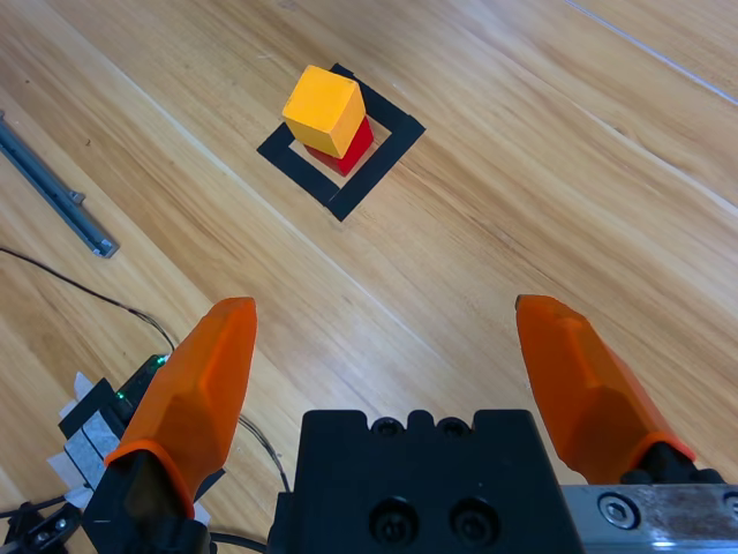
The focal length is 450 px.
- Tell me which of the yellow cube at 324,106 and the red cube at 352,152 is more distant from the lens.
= red cube
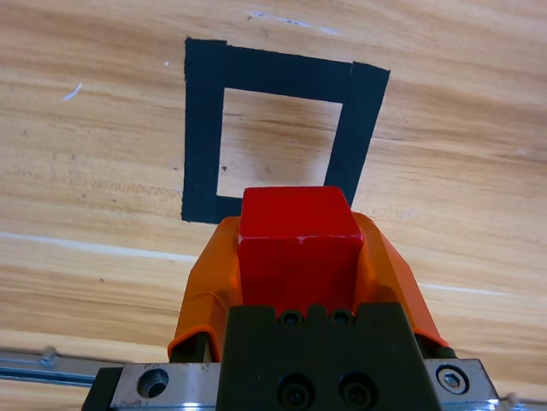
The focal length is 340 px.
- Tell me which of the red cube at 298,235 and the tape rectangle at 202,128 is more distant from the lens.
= tape rectangle
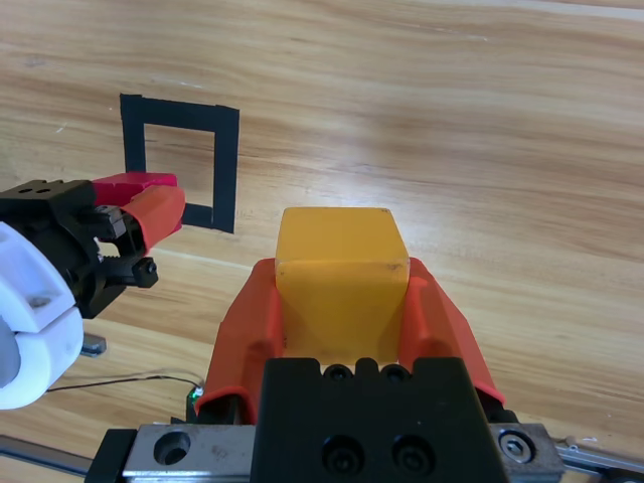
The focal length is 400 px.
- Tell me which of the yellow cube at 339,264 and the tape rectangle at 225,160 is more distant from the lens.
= tape rectangle
